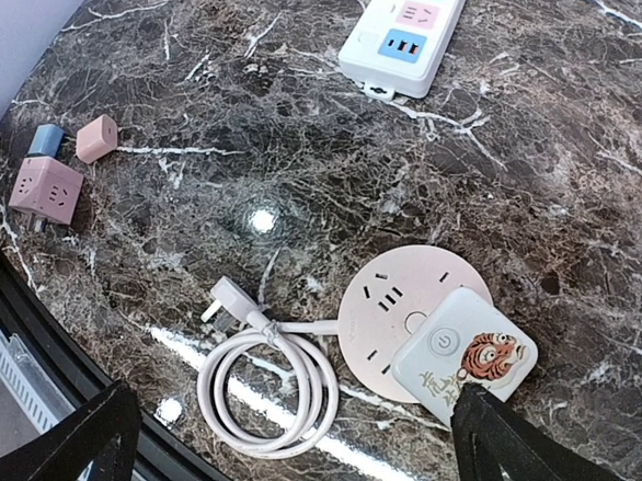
If the right side of the image is trimmed away right up to the gripper, is the white plug at <225, 304> removed?
No

Using clock directions with 12 straight ahead, is the white tiger-print adapter at <466, 355> nearer 9 o'clock or 3 o'clock for someone behind the camera facing the same way?
3 o'clock

If this scene were split into depth-ordered layers for compositing, would the layer for the white tiger-print adapter at <466, 355> sit above the layer for the white plug at <225, 304>?
Yes

Flicking between left and right images of a stereo camera here, which would appear to jump less: the round pink socket at <394, 306> or the white tiger-print adapter at <466, 355>?
The round pink socket

Splitting the image down the middle, would the left piece hold less or more of the white tiger-print adapter at <466, 355> than the right piece?
Less

When pixel columns are numbered from the right, which object has the smaller column index, the round pink socket at <394, 306> or the white plug at <225, 304>?
The round pink socket

